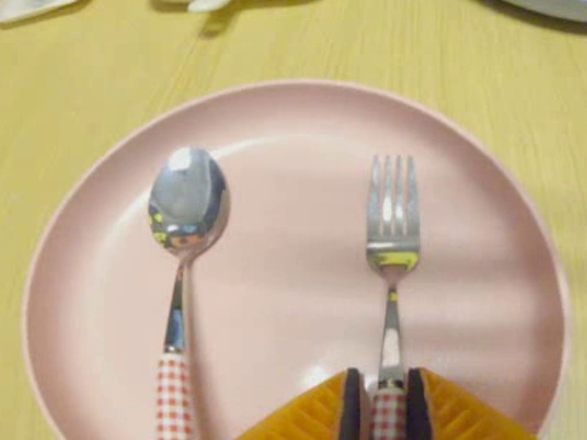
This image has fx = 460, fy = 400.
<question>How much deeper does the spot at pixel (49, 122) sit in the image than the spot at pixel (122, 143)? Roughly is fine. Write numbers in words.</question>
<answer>Six centimetres.</answer>
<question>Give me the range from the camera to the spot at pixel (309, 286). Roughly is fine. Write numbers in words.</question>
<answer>Seventeen centimetres.</answer>
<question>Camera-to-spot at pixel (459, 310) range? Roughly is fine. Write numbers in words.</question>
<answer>Sixteen centimetres.</answer>
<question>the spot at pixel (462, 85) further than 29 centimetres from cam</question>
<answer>No.</answer>
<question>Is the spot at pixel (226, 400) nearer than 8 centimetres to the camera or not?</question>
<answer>No.</answer>
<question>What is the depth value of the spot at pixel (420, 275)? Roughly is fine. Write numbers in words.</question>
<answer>Seventeen centimetres.</answer>
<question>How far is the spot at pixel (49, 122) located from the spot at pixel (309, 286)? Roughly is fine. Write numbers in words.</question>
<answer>Twenty-one centimetres.</answer>
